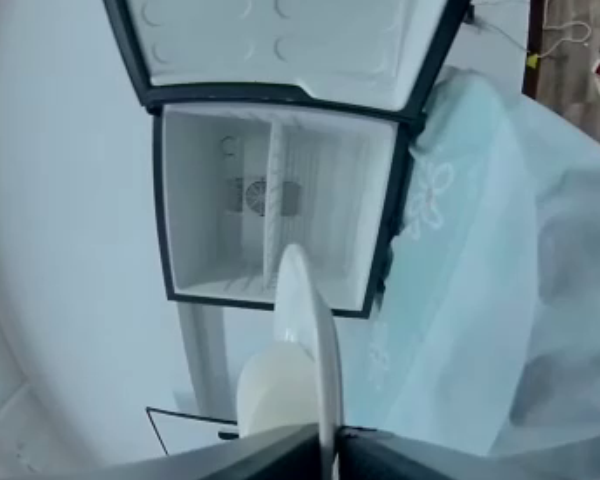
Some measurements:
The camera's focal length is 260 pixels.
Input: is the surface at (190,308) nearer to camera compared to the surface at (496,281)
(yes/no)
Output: No
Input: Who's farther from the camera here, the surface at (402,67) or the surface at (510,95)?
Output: The surface at (402,67)
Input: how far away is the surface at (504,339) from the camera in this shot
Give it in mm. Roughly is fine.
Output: ~167 mm
